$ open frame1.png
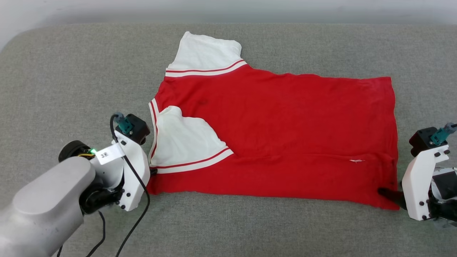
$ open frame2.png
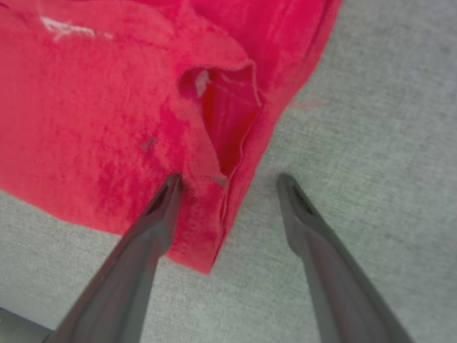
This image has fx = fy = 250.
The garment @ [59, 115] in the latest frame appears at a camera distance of 9.6 cm.
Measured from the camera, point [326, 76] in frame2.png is 8.2 cm away.
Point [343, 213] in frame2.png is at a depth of 9.7 cm.
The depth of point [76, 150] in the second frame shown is 9.9 cm.
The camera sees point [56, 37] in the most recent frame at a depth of 8.4 cm.
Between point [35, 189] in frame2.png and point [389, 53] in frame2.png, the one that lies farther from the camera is point [35, 189] in frame2.png.
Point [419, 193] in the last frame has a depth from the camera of 9.1 cm.
